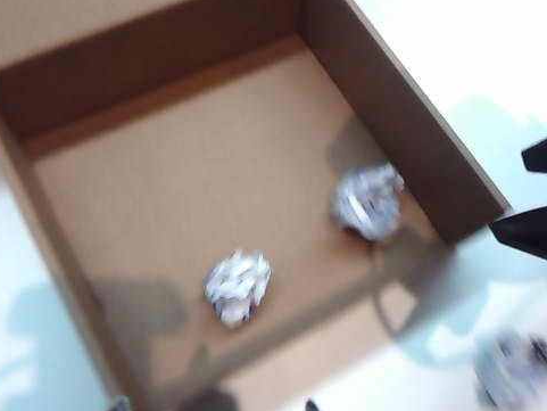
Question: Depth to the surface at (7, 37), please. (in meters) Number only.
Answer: 0.263

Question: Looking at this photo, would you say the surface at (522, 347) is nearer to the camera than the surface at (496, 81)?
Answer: yes

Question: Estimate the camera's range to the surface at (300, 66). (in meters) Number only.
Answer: 0.349

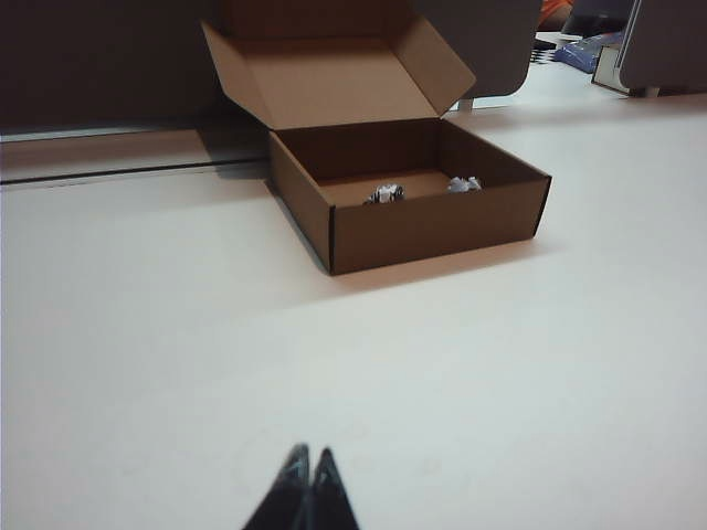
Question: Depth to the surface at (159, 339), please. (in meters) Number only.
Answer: 0.332

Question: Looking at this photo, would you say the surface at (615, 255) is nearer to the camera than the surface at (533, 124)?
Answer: yes

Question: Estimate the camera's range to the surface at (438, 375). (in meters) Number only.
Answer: 0.314

